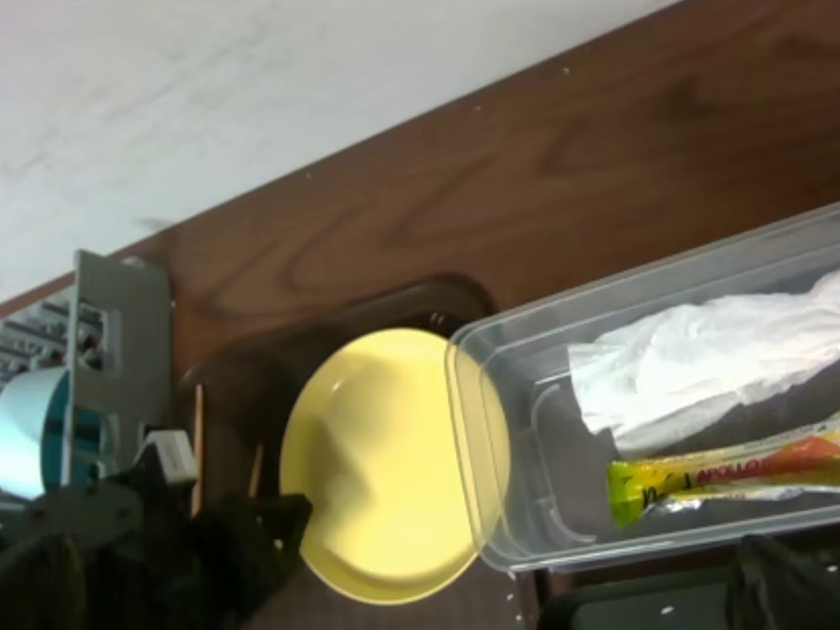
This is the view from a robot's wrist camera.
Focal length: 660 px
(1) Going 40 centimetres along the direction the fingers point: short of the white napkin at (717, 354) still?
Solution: nope
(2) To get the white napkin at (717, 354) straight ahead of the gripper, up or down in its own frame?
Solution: down
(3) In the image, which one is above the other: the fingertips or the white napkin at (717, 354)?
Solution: the white napkin at (717, 354)
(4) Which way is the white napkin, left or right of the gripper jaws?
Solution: right
